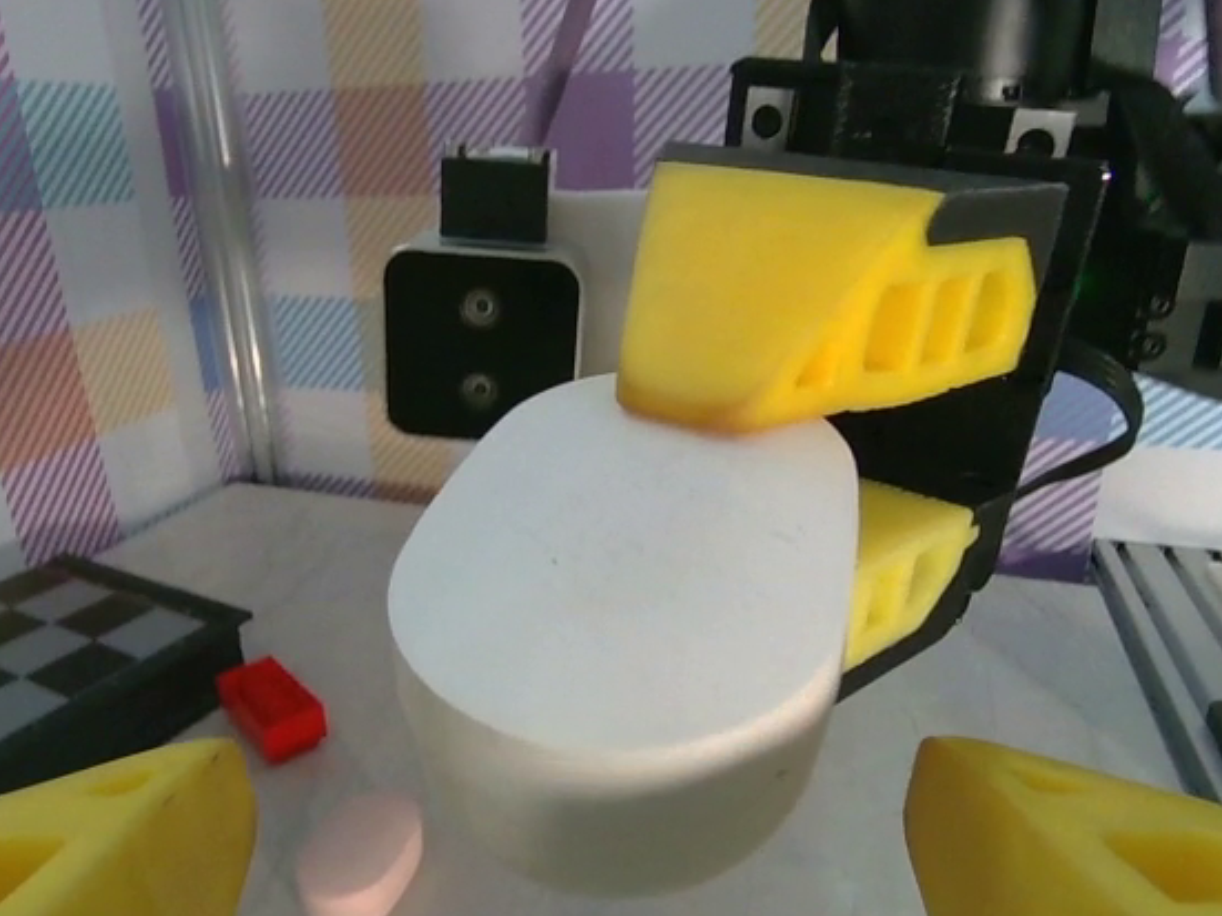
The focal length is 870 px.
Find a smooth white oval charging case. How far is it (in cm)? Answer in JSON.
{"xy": [619, 597], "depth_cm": 7.2}
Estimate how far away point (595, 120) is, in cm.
66.8
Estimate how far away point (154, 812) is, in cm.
7.1
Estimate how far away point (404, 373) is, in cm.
18.5
